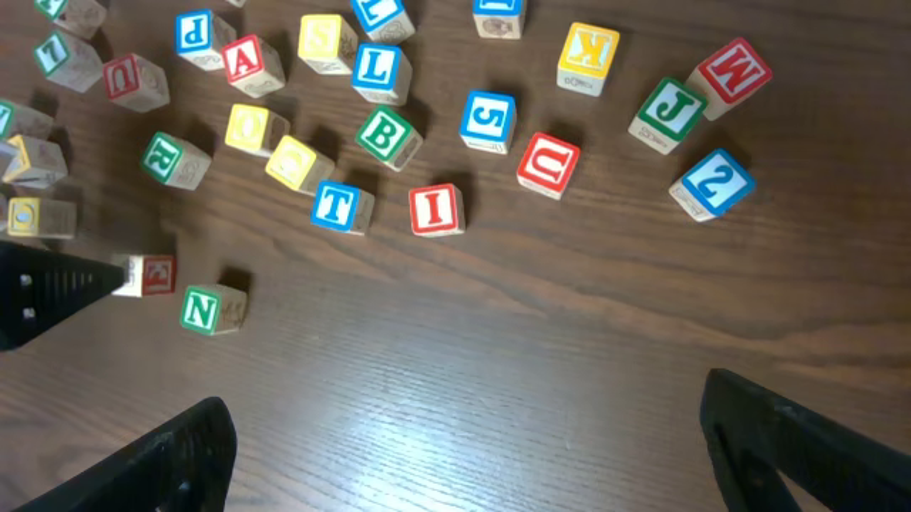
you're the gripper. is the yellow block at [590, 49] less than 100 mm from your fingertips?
No.
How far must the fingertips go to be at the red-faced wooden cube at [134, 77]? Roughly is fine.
383 mm.
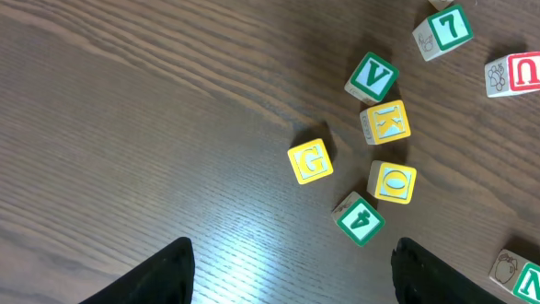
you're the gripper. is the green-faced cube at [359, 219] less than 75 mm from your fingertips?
No.
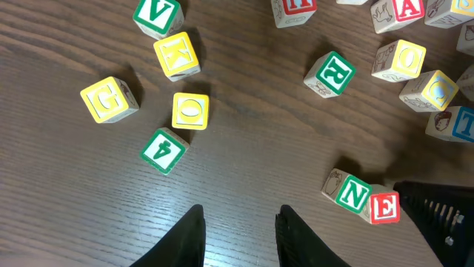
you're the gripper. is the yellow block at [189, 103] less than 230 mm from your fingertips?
Yes.
